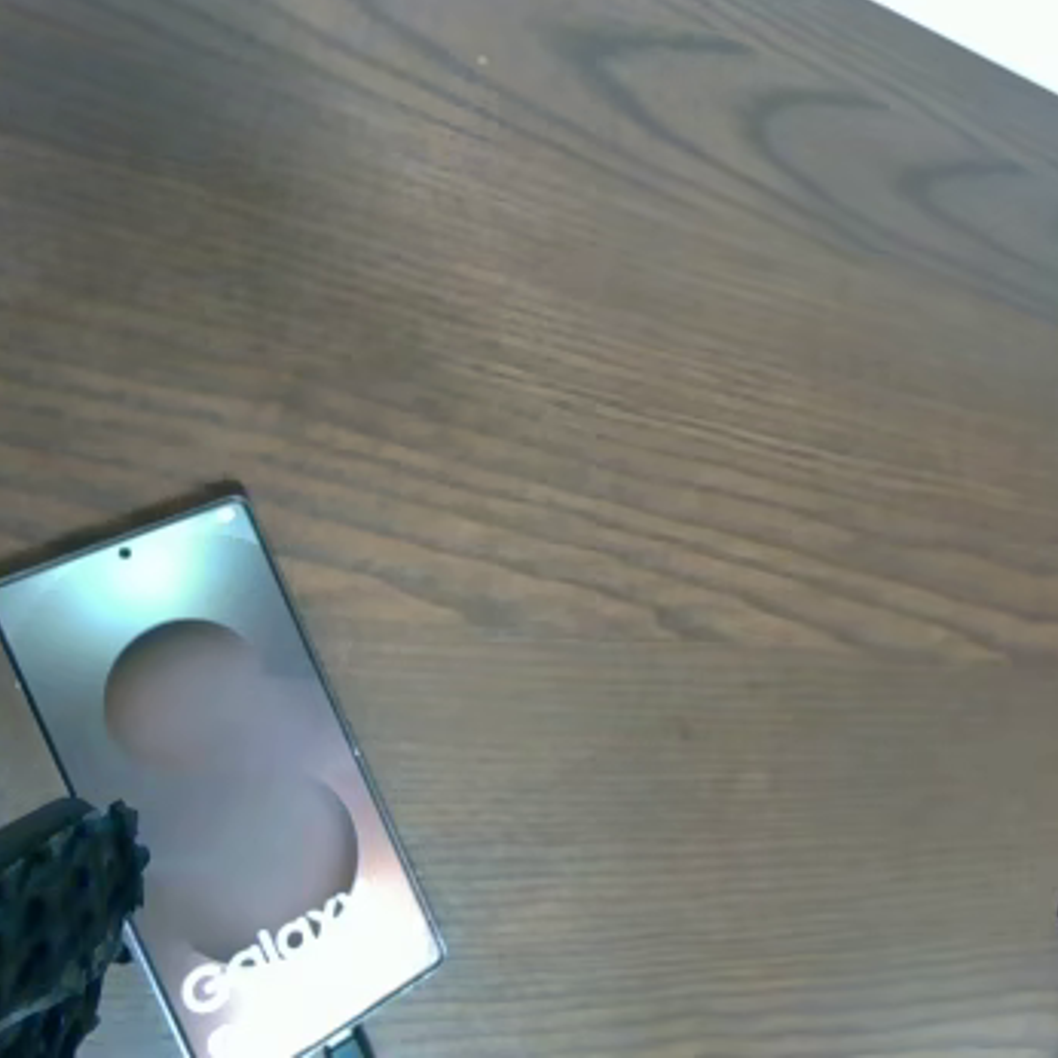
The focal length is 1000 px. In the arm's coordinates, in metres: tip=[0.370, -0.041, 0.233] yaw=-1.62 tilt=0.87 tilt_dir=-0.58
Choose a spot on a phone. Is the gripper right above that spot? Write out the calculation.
Phone: pixel (163, 662)
Spot straight below the gripper: (188, 796)
Error right in the image ≈ -0.011 m
Error up in the image ≈ 0.038 m
Image right, in the arm's axes = (cos(yaw), sin(yaw)) = (cos(-1.62), sin(-1.62)) = (-0.049, -0.999)
Image up, in the arm's axes = (-sin(yaw), cos(yaw)) = (0.999, -0.049)
Move = error right × image right + error up × image up = -0.011 × (-0.049, -0.999) + 0.038 × (0.999, -0.049) = (0.039, 0.009) m
Goal = tip + move = (0.370, -0.041) + (0.039, 0.009) = (0.409, -0.032) m
Distance to move = √(0.039² + 0.009²) = 0.040 m
Lined up (within 0.02 m)? 0.040 ≥ 0.02, so no
